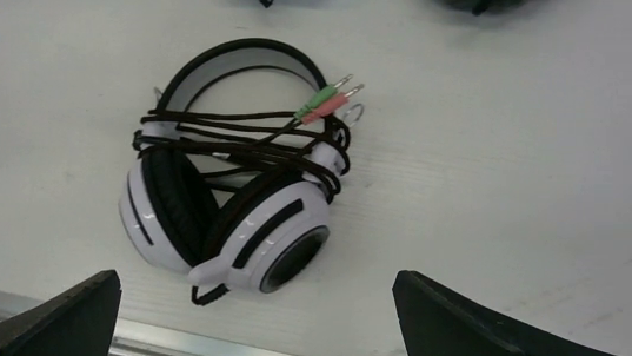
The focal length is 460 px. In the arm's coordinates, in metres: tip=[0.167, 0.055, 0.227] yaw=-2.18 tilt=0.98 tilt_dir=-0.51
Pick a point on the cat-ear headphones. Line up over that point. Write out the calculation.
Cat-ear headphones: pixel (253, 243)
Where the gripper would land: (296, 271)
Offset right in the image ≈ -0.023 m
Offset up in the image ≈ 0.018 m
Image right, in the arm's axes = (cos(yaw), sin(yaw)) = (cos(-2.18), sin(-2.18)) = (-0.572, -0.820)
Image up, in the arm's axes = (-sin(yaw), cos(yaw)) = (0.820, -0.572)
Move = offset right × image right + offset up × image up = -0.023 × (-0.572, -0.820) + 0.018 × (0.820, -0.572) = (0.028, 0.009) m
Goal = tip + move = (0.167, 0.055) + (0.028, 0.009) = (0.195, 0.064) m
Length of the move = √(0.028² + 0.009²) = 0.029 m
Lined up before moving (within 0.02 m)? 0.029 ≥ 0.02, so no
